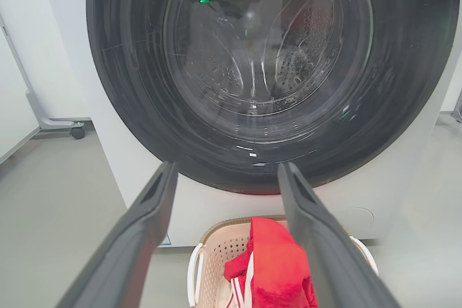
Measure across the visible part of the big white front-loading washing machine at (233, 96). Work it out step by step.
Physical span ≈ 56.6 cm
Edges: (86, 96), (443, 96)
Span in pixels = 443 - 86 = 357 px
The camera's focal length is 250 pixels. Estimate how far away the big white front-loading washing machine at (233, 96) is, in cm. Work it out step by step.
Distance from the camera = focal length · physical span / span in pixels = 250 · 56.6 / 357 = 39.6 cm
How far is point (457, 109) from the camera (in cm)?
100.0
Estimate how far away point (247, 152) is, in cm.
41.4
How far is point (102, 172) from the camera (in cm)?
89.2
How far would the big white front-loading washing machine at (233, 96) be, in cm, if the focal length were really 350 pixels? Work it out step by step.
Distance from the camera = focal length · physical span / span in pixels = 350 · 56.6 / 357 = 55.5 cm
